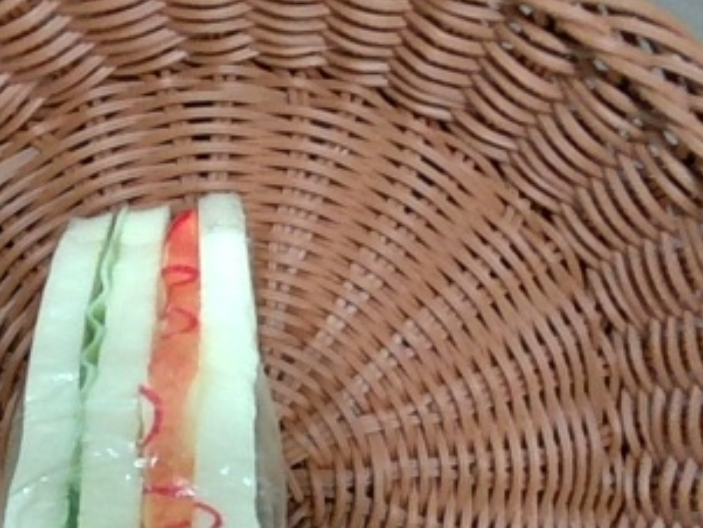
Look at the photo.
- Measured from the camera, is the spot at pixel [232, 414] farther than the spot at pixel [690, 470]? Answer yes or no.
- No
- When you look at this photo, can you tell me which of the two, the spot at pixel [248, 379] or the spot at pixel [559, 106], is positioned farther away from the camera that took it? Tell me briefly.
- Farther: the spot at pixel [559, 106]
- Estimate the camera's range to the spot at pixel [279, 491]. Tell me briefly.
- About 204 millimeters.
